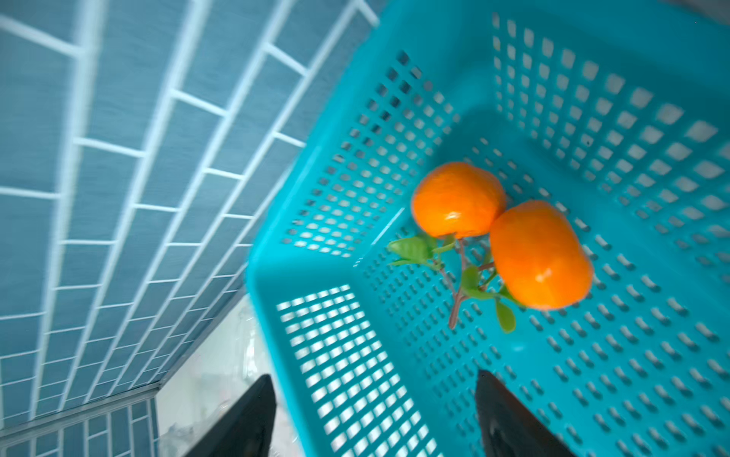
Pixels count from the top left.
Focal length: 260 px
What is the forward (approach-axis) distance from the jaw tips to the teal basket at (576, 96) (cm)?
Roughly 9.0 centimeters.

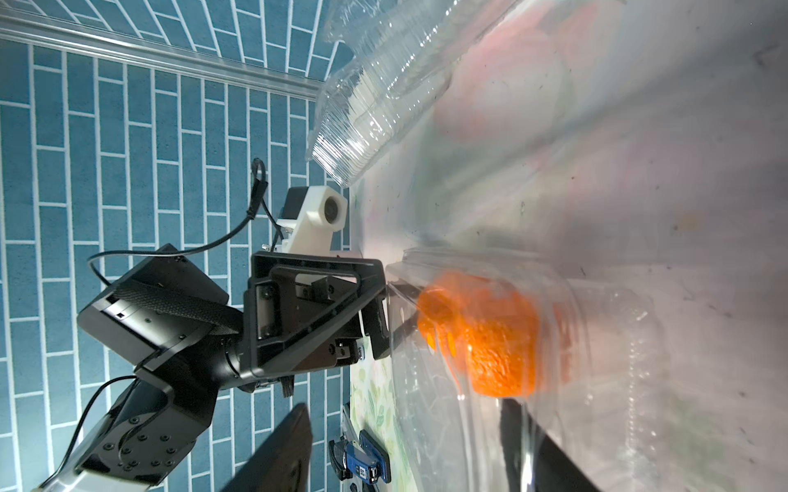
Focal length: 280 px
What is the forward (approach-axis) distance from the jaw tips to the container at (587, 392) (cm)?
Roughly 4.1 centimeters.

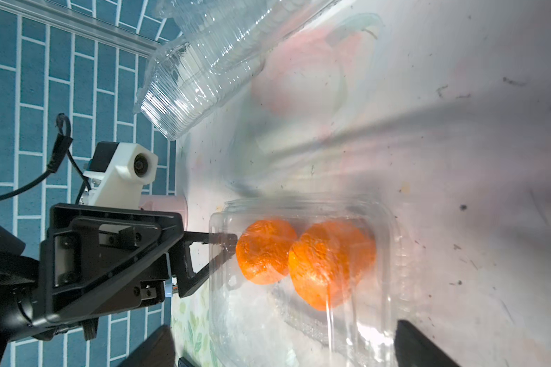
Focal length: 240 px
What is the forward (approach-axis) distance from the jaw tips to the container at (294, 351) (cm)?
Roughly 8.2 centimeters.

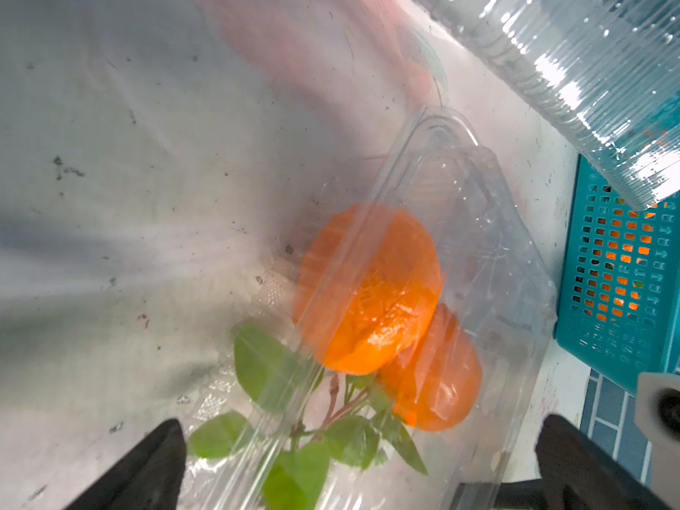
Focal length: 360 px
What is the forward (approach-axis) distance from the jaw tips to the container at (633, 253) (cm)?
Roughly 24.4 centimeters.

